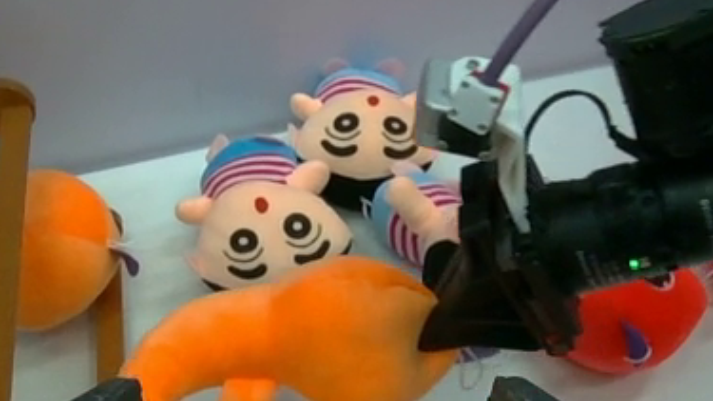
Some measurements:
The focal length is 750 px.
(1) If you subtract the horizontal image position of the orange toy at 329,331 from that of the bright red toy at 637,322, measured from the left edge, is the result positive?
Solution: Yes.
(2) If the robot finishes with the bright red toy at 637,322 and moves on to the orange toy at 329,331, is its sideways motion in the image to the right or left?
Solution: Left.
